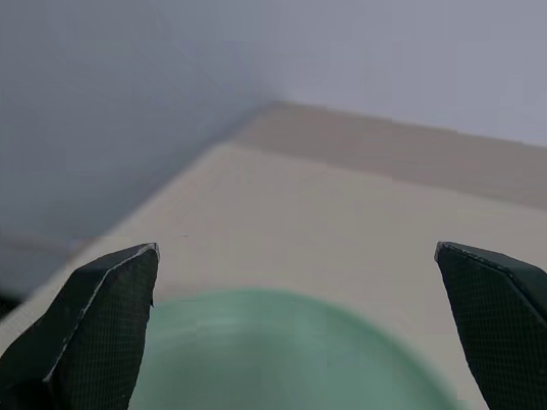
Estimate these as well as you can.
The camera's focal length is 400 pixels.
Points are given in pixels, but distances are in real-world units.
Question: How far does the spot at 137,324 sit from the spot at 226,166? Tell me briefly.
Answer: Estimated: 0.352 m.

Question: How far from the camera would you say the spot at 226,166 is? Tell me briefly.
Answer: Approximately 0.430 m.

Question: How much distance separates the camera from the spot at 420,195? Tell me briefly.
Answer: I'd estimate 0.400 m.

Question: Let me know whether the spot at 239,323 is farther from the camera than 0.1 m. Yes or no?
Answer: yes

